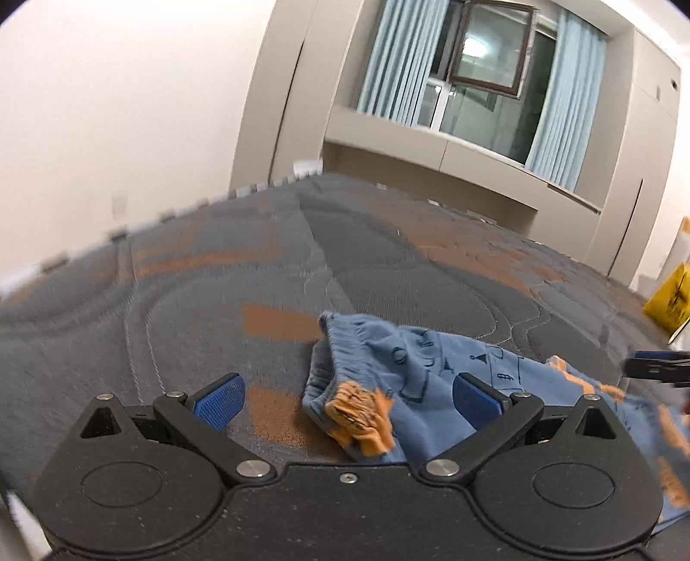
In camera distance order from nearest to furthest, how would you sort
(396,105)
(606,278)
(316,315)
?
(316,315) < (606,278) < (396,105)

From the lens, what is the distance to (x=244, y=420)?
168mm

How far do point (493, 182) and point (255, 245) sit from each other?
1.65 m

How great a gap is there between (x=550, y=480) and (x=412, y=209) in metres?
0.98

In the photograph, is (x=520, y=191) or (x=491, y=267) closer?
(x=491, y=267)

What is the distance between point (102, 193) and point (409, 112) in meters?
1.88

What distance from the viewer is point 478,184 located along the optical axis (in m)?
1.65

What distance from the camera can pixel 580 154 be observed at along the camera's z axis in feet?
5.84

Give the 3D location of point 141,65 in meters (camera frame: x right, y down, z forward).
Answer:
(-0.825, -0.912, 0.813)

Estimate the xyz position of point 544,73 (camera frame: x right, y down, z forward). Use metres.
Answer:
(1.593, -1.844, 1.817)

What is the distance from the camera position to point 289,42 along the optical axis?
1434 millimetres

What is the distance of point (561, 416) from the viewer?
0.08 metres

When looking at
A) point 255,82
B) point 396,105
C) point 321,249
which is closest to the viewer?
point 321,249

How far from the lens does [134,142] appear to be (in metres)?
1.00

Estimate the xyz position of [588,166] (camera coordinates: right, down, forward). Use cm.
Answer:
(171.8, -95.0, 173.8)

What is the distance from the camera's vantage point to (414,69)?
1.77m

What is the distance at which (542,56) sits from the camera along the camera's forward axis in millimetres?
1746

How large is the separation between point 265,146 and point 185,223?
156.9 centimetres

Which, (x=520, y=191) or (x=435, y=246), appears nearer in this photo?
(x=435, y=246)

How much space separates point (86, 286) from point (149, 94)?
1.25m

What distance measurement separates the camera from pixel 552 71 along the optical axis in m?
1.56

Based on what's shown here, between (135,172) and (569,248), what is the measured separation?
2386 mm
